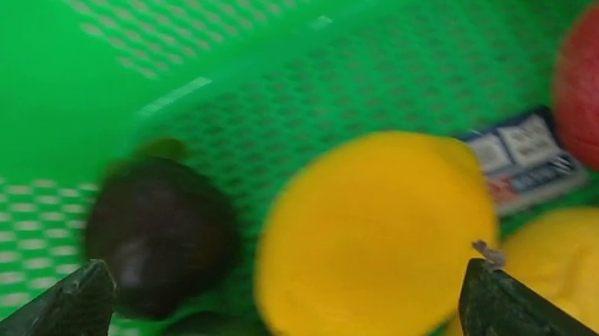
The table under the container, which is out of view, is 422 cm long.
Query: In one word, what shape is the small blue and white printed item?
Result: rectangular
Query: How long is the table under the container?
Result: 422 cm
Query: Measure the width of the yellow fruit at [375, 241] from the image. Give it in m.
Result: The yellow fruit at [375, 241] measures 0.083 metres across.
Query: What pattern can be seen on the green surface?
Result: rows of small holes
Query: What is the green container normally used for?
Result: holding or carrying things
